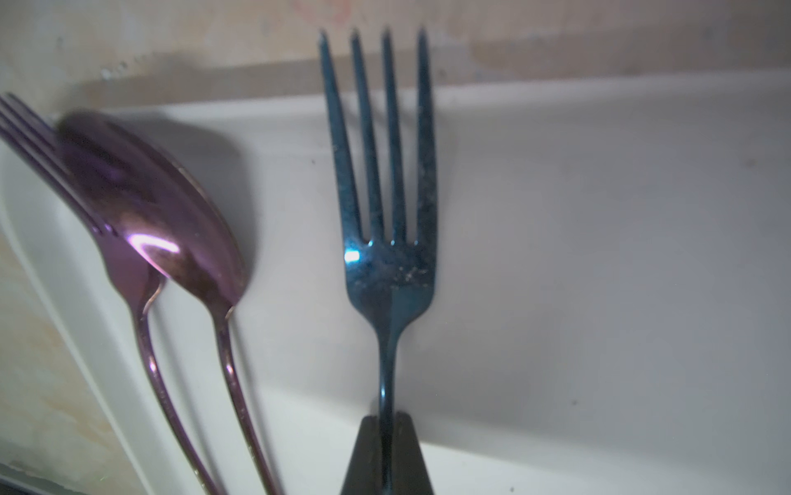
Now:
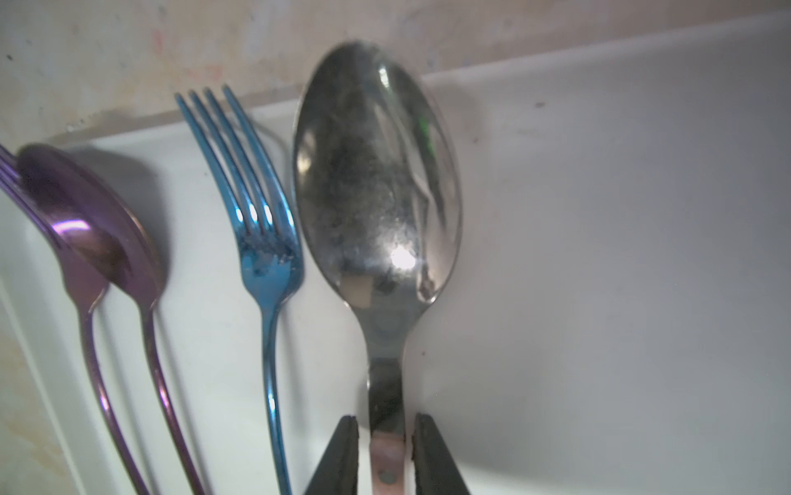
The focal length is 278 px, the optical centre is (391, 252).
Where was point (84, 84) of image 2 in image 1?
[127, 10]
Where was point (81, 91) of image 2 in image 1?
[123, 20]
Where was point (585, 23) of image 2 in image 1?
out of view
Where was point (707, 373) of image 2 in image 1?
out of view
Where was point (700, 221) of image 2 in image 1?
out of view
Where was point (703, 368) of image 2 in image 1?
out of view
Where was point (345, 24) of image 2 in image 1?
out of view
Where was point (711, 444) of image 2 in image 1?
out of view
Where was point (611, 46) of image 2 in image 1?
out of view
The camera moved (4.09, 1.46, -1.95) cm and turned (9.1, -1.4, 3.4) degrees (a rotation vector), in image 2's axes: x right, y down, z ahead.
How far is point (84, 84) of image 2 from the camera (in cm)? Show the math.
Match in image 1: (127, 10)
Lens distortion: small, but non-square pixels can throw off triangulation
Estimated depth ≈ 9.4 cm
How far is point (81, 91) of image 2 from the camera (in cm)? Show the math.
Match in image 1: (123, 20)
Lens distortion: small, but non-square pixels can throw off triangulation
Estimated depth ≈ 9.5 cm
